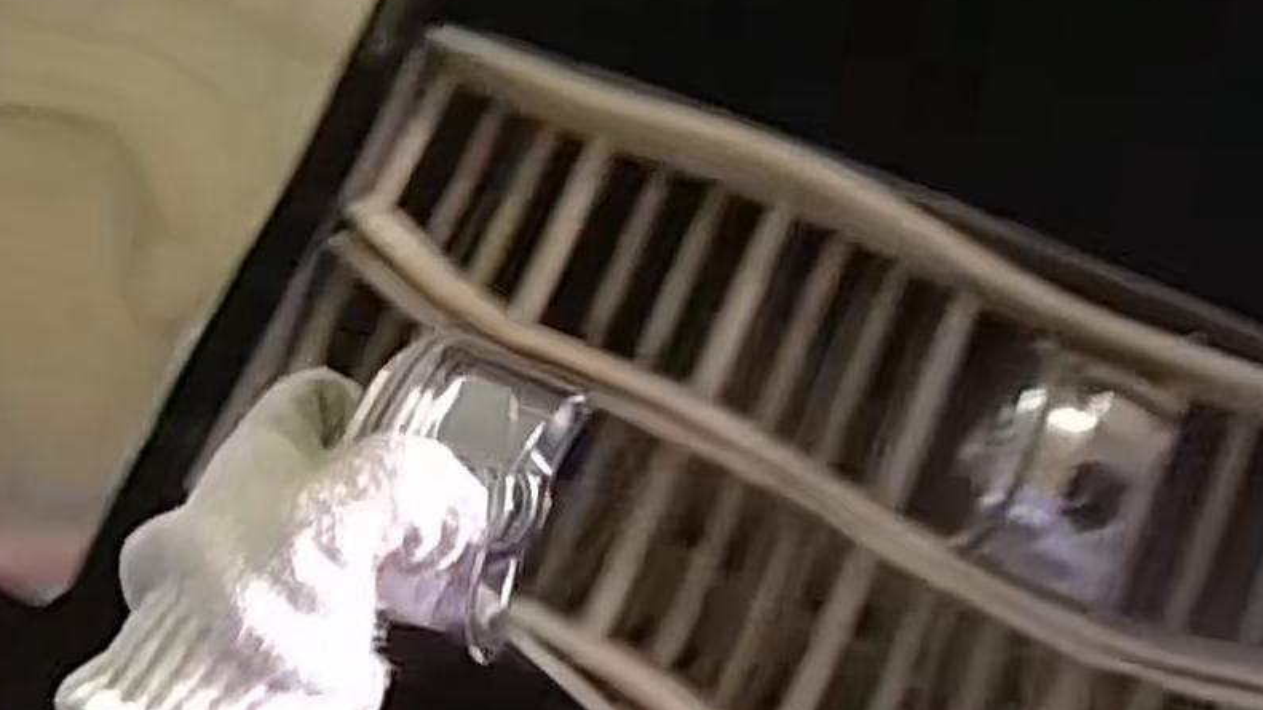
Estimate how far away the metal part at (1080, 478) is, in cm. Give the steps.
Edge pixels: (1095, 371), (1017, 580)
Real size ≈ 7.9 cm
Size in the image = √((1095 - 1017)² + (580 - 371)²) = 223 px
Focal length ≈ 1270 px
Distance = focal length × real size / size in the image = 1270 × 7.9 / 223 = 45.0 cm
